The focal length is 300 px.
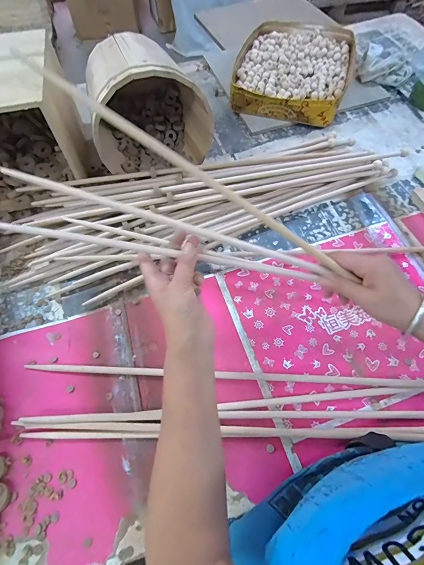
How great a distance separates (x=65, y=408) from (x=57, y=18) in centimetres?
270.3

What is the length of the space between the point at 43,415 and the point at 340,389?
444 millimetres

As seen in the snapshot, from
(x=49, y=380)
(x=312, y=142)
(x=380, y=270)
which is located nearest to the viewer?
(x=380, y=270)

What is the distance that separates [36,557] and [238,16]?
2.01 metres

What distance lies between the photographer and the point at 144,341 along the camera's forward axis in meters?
0.50

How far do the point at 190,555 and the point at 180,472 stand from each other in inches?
2.42

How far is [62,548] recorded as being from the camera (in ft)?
1.21

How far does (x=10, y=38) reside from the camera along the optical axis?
1.850 ft

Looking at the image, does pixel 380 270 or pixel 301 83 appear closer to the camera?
pixel 380 270

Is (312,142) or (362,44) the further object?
(362,44)

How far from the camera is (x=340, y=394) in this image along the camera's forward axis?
0.45 m

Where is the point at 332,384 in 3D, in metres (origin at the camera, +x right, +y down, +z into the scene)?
(0.186, 0.157, 0.456)

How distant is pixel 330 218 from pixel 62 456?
62.3cm

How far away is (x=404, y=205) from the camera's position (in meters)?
0.62

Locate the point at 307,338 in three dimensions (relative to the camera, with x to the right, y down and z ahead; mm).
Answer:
(160, 94, 494)

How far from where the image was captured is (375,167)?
618mm

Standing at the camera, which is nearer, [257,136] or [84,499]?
[84,499]

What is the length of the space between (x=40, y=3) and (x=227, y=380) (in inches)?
101.67

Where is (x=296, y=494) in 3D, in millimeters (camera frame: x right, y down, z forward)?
(108, 270, 377)

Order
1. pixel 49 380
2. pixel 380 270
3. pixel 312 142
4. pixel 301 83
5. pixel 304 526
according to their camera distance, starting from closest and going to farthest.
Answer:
pixel 304 526
pixel 380 270
pixel 49 380
pixel 312 142
pixel 301 83

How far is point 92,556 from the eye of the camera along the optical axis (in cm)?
36.7

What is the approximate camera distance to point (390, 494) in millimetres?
210

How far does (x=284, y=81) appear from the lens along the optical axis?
2.535 ft
